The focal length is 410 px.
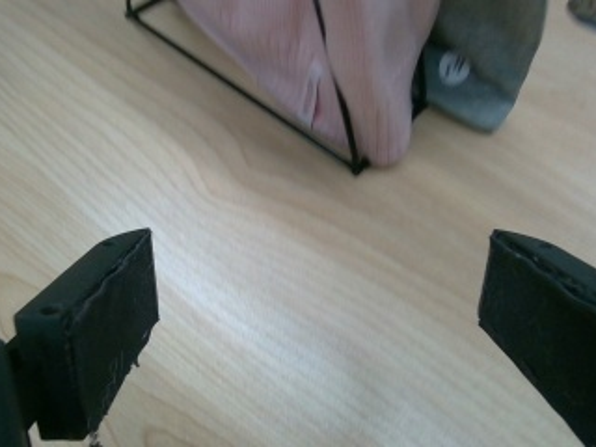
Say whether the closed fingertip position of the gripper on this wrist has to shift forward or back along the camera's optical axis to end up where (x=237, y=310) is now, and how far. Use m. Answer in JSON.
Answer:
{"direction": "forward", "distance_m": 0.059}

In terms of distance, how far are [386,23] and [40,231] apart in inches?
6.99

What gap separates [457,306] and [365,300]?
40 millimetres

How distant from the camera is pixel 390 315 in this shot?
0.175 m

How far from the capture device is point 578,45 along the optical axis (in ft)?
0.897

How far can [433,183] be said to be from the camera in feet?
0.691

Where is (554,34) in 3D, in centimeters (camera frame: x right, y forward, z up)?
(17.3, 27.8, 12.8)

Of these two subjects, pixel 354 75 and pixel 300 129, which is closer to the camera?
pixel 354 75

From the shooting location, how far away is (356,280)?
0.597 feet

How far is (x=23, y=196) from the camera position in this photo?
19.1 centimetres

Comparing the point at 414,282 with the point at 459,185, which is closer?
the point at 414,282

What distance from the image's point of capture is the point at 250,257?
0.603ft

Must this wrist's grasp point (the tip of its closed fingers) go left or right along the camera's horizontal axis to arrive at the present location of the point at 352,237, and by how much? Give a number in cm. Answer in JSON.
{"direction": "right", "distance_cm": 2.1}

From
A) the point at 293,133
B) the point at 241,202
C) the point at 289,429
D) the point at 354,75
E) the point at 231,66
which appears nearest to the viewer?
the point at 289,429

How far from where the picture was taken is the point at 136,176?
0.201 metres

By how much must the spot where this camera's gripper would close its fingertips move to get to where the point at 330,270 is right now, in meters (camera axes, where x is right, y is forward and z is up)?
(0.010, 0.071, -0.015)

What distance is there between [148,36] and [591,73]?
0.281 m

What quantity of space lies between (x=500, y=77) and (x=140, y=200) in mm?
198

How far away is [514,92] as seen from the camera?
22.0 cm

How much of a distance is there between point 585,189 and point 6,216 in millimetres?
290

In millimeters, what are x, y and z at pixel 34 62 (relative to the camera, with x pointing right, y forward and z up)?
(-160, 237, 98)

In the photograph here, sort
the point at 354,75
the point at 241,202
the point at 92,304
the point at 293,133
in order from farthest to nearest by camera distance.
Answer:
the point at 293,133, the point at 241,202, the point at 354,75, the point at 92,304

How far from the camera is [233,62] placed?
0.246 m

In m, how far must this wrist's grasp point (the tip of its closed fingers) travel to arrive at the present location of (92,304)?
0.061

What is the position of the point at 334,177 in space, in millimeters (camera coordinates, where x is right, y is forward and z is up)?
(18, 208, 23)

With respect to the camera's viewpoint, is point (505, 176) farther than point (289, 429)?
Yes

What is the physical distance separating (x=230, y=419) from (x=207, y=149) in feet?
0.427
